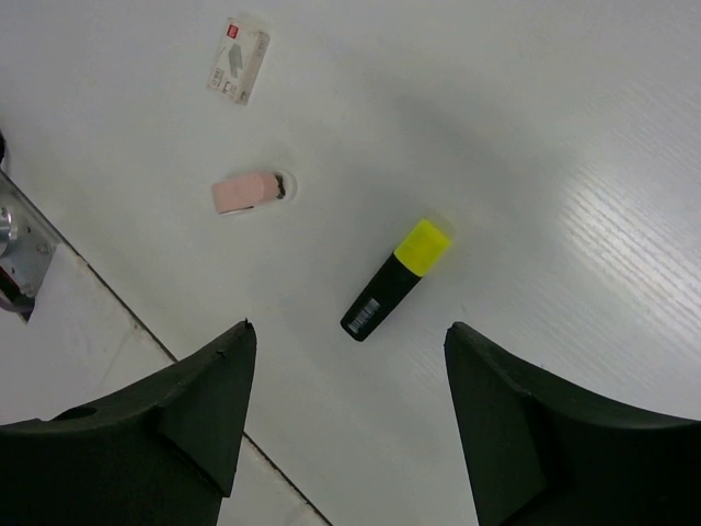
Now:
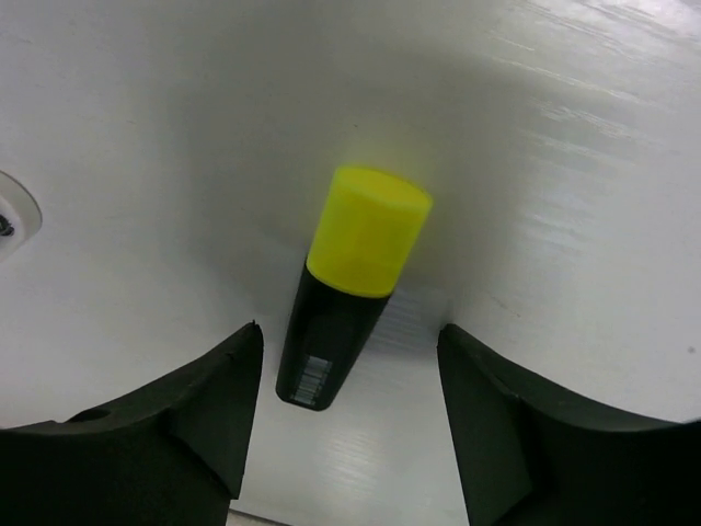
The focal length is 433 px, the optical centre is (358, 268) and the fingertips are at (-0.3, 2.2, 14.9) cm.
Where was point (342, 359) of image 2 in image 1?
[386, 306]
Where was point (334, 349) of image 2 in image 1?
[386, 297]
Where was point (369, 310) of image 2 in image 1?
[410, 280]
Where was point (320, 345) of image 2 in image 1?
[380, 293]
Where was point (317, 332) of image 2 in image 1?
[383, 284]
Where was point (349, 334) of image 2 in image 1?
[396, 291]
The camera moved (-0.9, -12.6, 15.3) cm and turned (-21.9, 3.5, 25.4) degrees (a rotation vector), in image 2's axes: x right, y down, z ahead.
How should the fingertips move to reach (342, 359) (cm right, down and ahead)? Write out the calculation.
In image 1: (386, 306)
Lens distortion: small
With the camera's turn undone = (386, 306) rotated by (21.9, -3.5, -25.4) degrees = (337, 132)
Shift in y = 132 - 359 = -227 px
Pixels from centre = 132 - 268 = -136 px
Depth = (focal length · move down - pixels from centre · move ahead) / shift = (433 · (-12.6) - (-136) · 15.3) / (-227) = (-5455.8 - (-2080.8)) / (-227) = -3375 / (-227) = 14.9 cm
Right of the camera = (x - centre x) · depth / focal length = (342 - 358) · 14.9 / 433 = -0.6 cm
Down from the camera = (y - centre y) · depth / focal length = (359 - 268) · 14.9 / 433 = 3.1 cm
Offset = (right, down, depth) - fingertips = (-0.6, 3.1, 14.9) - (-0.3, 2.2, 14.9) = (-0.3, 0.9, 0.0) cm
Between the fingers? yes
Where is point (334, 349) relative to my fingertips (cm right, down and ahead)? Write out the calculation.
In image 1: (386, 297)
Lens distortion: small
With the camera's turn undone = (386, 297) rotated by (21.9, -3.5, -25.4) degrees = (333, 123)
Shift in y = 123 - 349 = -226 px
Pixels from centre = 123 - 268 = -145 px
Depth = (focal length · move down - pixels from centre · move ahead) / shift = (433 · (-12.6) - (-145) · 15.3) / (-226) = (-5455.8 - (-2218.5)) / (-226) = -3237.3 / (-226) = 14.3 cm
Right of the camera = (x - centre x) · depth / focal length = (334 - 358) · 14.3 / 433 = -0.8 cm
Down from the camera = (y - centre y) · depth / focal length = (349 - 268) · 14.3 / 433 = 2.7 cm
Offset = (right, down, depth) - fingertips = (-0.8, 2.7, 14.3) - (-0.3, 2.2, 14.9) = (-0.5, 0.5, -0.6) cm
Between the fingers? yes
